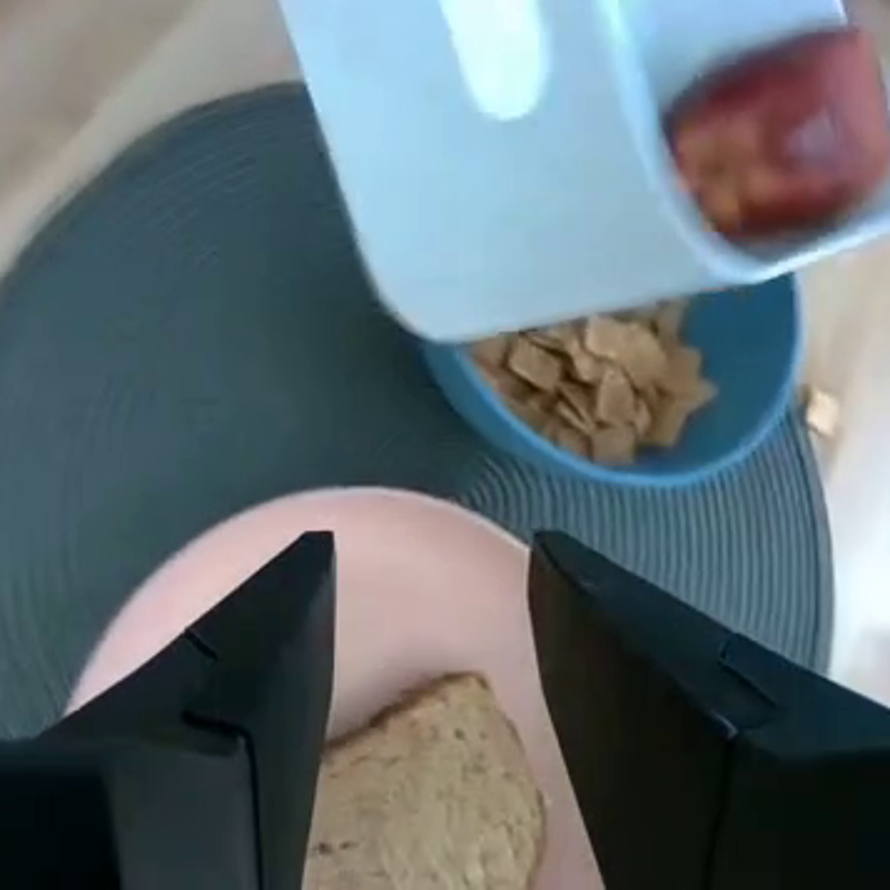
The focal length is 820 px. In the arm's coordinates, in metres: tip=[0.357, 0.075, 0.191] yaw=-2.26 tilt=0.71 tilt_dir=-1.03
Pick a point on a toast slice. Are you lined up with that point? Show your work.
Toast slice: at (430, 771)
Going straight down, the gripper lands at: (257, 648)
Offset right in the picture: about 0.056 m
Offset up in the picture: about -0.040 m
Picture right, in the arm's axes = (cos(yaw), sin(yaw)) = (cos(-2.26), sin(-2.26)) = (-0.636, -0.772)
Picture up, in the arm's axes = (-sin(yaw), cos(yaw)) = (0.772, -0.636)
Move = offset right * picture right + offset up * picture up = 0.056 * (-0.636, -0.772) + (-0.040) * (0.772, -0.636) = (-0.066, -0.018) m
Target = tip + move = (0.357, 0.075) + (-0.066, -0.018) = (0.291, 0.057) m
Length of the move = sqrt((-0.066)^2 + (-0.018)^2) = 0.068 m
Lined up (within 0.02 m)? 0.068 >= 0.02, so no
